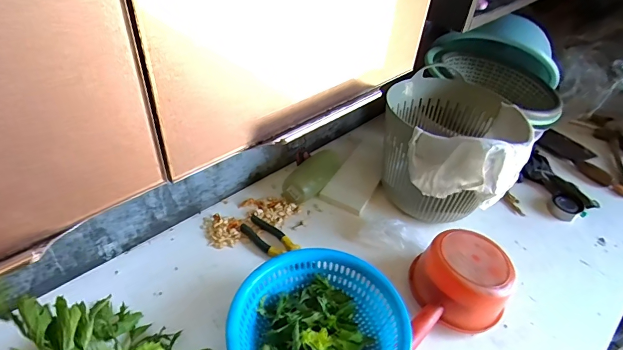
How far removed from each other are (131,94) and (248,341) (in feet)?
1.54

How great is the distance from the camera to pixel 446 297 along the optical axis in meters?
0.64

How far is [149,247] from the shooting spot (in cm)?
74.5

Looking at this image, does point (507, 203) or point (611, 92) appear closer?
point (507, 203)

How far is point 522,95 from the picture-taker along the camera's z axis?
1.09 metres

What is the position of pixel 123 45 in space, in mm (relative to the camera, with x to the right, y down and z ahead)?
(-105, -72, 219)

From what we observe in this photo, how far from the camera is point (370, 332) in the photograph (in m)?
0.64

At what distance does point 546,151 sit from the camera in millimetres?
1028

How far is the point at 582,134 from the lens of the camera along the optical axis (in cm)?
115.5

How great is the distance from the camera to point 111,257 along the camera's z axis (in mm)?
715

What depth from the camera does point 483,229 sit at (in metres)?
0.86

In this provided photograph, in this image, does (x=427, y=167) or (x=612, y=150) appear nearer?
(x=427, y=167)

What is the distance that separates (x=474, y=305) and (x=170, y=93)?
1.862 ft

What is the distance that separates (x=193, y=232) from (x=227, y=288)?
147 mm

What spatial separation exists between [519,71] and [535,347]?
73.0cm

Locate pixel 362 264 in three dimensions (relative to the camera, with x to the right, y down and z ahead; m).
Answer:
(0.084, 0.147, 0.642)

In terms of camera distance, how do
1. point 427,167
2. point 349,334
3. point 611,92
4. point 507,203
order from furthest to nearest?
point 611,92
point 507,203
point 427,167
point 349,334

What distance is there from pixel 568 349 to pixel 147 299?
71.3 cm

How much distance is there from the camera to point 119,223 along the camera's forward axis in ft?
2.25

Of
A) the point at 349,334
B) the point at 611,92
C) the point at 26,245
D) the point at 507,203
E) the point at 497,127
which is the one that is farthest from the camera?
the point at 611,92

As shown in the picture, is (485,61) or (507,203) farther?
(485,61)

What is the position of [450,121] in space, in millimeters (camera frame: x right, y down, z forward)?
(324, -125, 918)

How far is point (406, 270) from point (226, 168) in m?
0.41
